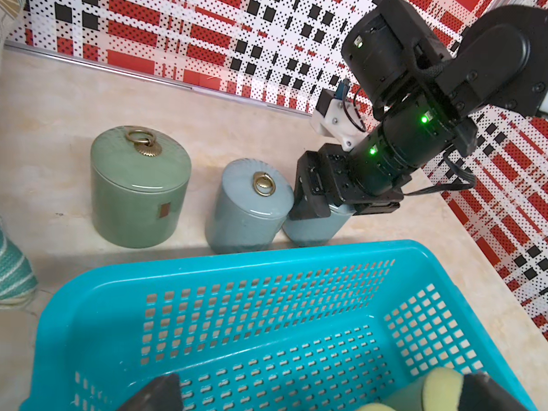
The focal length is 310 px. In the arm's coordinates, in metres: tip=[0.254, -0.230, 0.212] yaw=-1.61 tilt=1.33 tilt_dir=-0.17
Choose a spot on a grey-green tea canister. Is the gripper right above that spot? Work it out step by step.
Grey-green tea canister: at (140, 164)
Going straight down, the gripper lands: below the image
Offset right in the image ~ -0.117 m
Offset up in the image ~ 0.191 m
Image right, in the arm's axes = (cos(yaw), sin(yaw)) = (cos(-1.61), sin(-1.61)) = (-0.039, -0.999)
Image up, in the arm's axes = (-sin(yaw), cos(yaw)) = (0.999, -0.039)
Move = offset right * image right + offset up * image up = -0.117 * (-0.039, -0.999) + 0.191 * (0.999, -0.039) = (0.195, 0.109) m
Target = tip + move = (0.254, -0.230) + (0.195, 0.109) = (0.449, -0.121) m
Length of the move = sqrt(0.195**2 + 0.109**2) = 0.223 m
Lined up (within 0.02 m)? 0.223 >= 0.02, so no
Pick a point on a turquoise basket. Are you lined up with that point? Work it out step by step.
Turquoise basket: at (291, 336)
Going straight down, the gripper lands: below the image
Offset right in the image ~ 0.071 m
Offset up in the image ~ 0.127 m
Image right, in the arm's axes = (cos(yaw), sin(yaw)) = (cos(-1.61), sin(-1.61)) = (-0.039, -0.999)
Image up, in the arm's axes = (-sin(yaw), cos(yaw)) = (0.999, -0.039)
Move = offset right * image right + offset up * image up = 0.071 * (-0.039, -0.999) + 0.127 * (0.999, -0.039) = (0.124, -0.076) m
Target = tip + move = (0.254, -0.230) + (0.124, -0.076) = (0.378, -0.306) m
Length of the move = sqrt(0.124**2 + (-0.076)**2) = 0.145 m
Lined up (within 0.02 m)? 0.145 >= 0.02, so no
